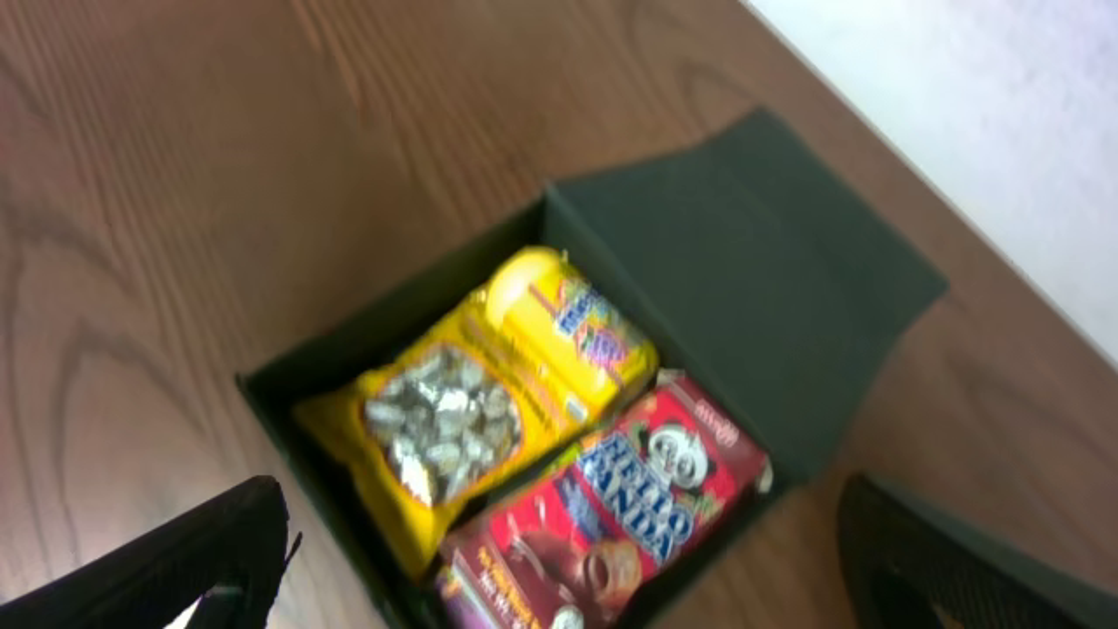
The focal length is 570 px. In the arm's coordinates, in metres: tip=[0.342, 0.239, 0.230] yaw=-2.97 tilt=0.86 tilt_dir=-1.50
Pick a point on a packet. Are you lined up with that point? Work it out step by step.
Packet: at (552, 559)
Spot straight below the gripper: (510, 549)
Gap right in the image ≈ 0.017 m
Gap up in the image ≈ -0.004 m
Image right, in the arm's axes = (cos(yaw), sin(yaw)) = (cos(-2.97), sin(-2.97)) = (-0.985, -0.171)
Image up, in the arm's axes = (-sin(yaw), cos(yaw)) = (0.171, -0.985)
Move = gap right × image right + gap up × image up = 0.017 × (-0.985, -0.171) + (-0.004) × (0.171, -0.985) = (-0.017, 0.001) m
Target = tip + move = (0.342, 0.239) + (-0.017, 0.001) = (0.325, 0.240) m
Length of the move = √((-0.017)² + 0.001²) = 0.017 m
Lined up (within 0.02 m)? 0.017 < 0.02, so yes
